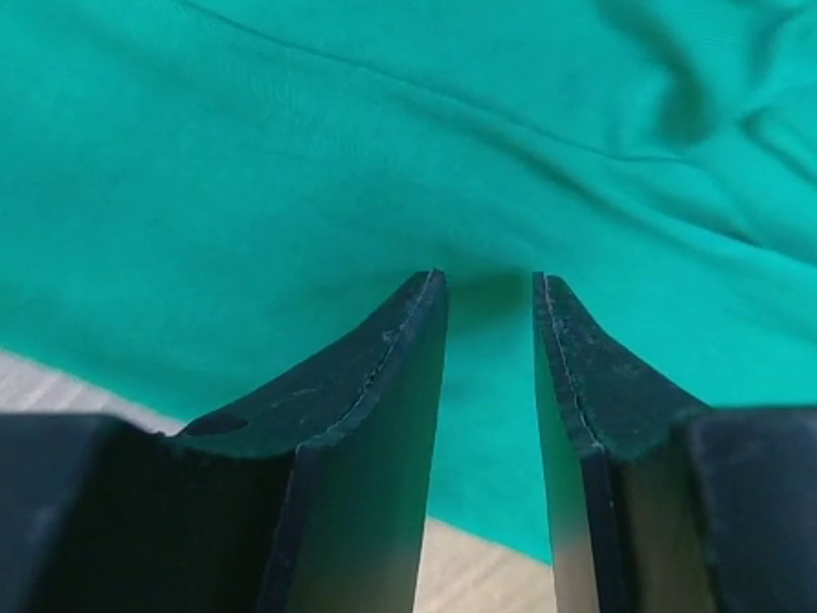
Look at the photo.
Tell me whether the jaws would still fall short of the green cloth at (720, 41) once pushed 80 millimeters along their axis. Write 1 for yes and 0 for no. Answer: 0
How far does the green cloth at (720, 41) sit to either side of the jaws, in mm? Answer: The side offset from the fingertips to the green cloth at (720, 41) works out to 52 millimeters right.
